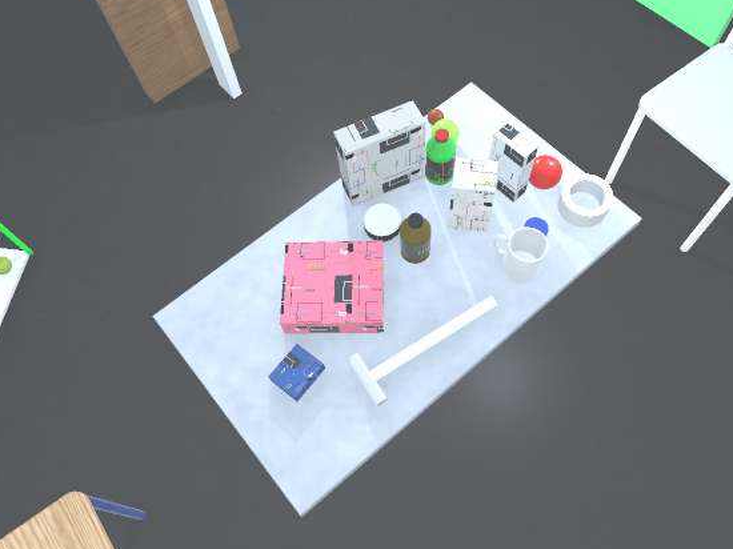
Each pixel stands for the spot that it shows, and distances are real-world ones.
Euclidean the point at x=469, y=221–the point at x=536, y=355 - 1.00 m.
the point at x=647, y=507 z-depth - 2.03 m.
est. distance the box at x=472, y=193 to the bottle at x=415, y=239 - 0.15 m.
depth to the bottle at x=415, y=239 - 1.33 m.
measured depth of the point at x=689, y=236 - 2.32 m.
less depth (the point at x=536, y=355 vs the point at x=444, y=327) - The point at x=444, y=327.
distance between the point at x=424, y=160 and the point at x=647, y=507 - 1.36 m.
